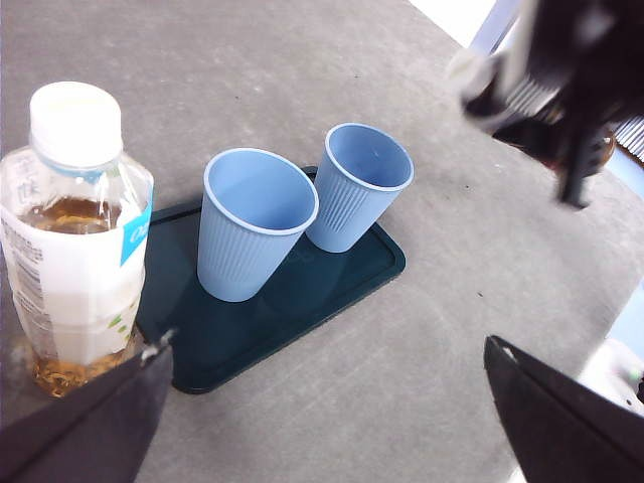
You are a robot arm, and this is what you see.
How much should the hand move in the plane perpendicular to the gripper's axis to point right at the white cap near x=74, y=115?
Left: 95 mm / up: 56 mm.

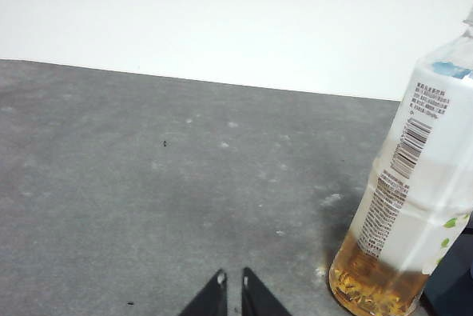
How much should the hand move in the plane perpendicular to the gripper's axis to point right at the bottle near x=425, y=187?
Right: 104 mm / up: 3 mm.

